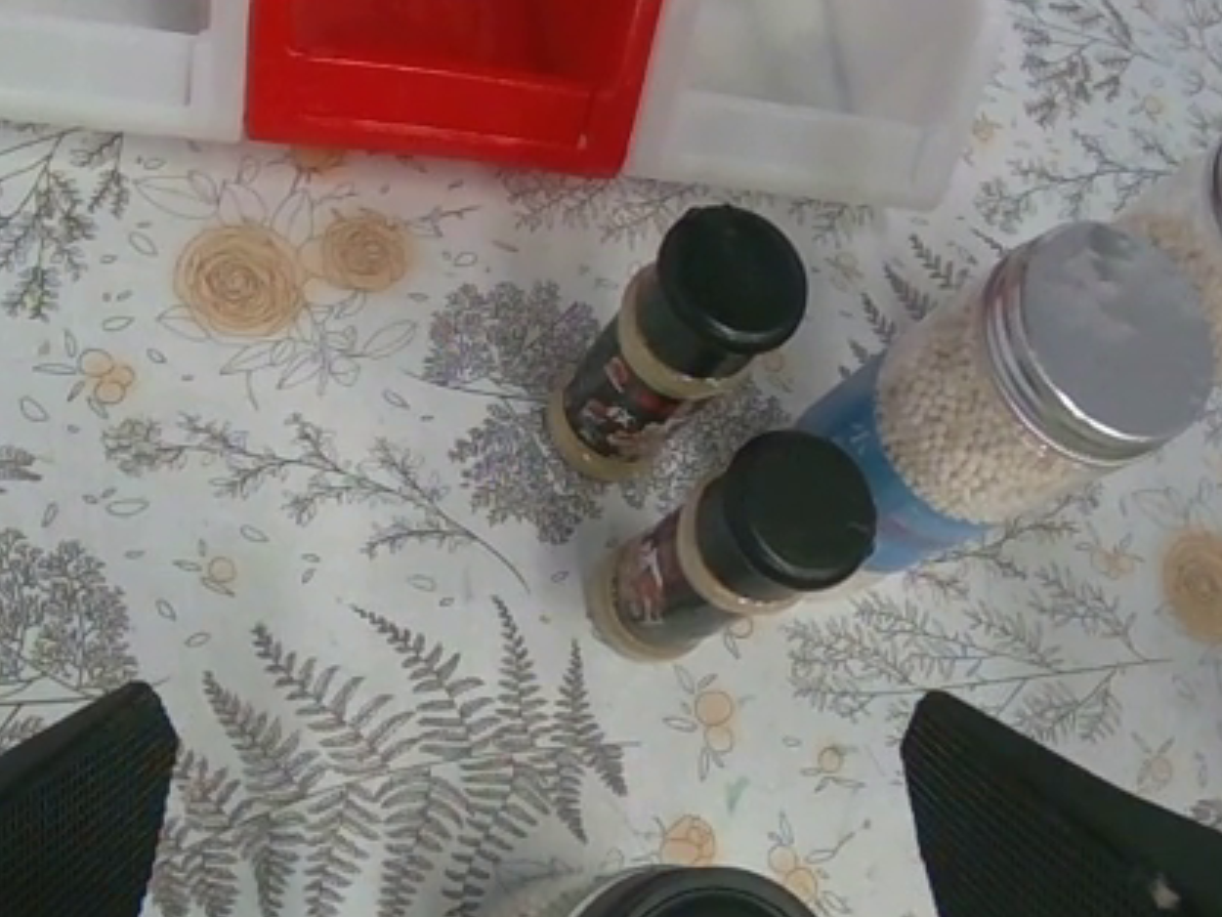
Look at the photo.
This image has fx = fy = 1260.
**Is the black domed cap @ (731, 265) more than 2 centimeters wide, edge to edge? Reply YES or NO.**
YES

